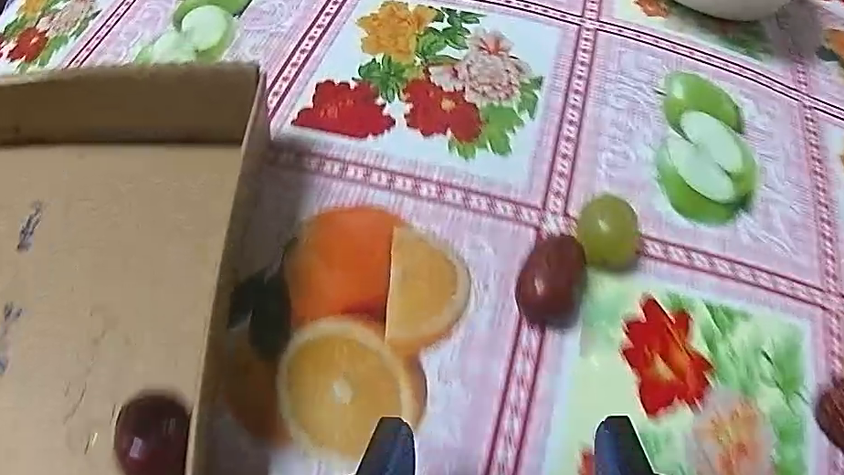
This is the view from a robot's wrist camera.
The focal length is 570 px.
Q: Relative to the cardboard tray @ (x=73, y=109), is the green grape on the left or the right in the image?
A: right
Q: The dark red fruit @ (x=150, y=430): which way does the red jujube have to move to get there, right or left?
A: left
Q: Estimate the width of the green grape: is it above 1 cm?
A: yes
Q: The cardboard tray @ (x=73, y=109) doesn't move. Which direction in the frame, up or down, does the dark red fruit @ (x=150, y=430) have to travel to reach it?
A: up
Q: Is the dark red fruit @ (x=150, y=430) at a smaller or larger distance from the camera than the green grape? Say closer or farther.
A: closer
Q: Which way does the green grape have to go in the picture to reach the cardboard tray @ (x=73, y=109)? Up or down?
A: up
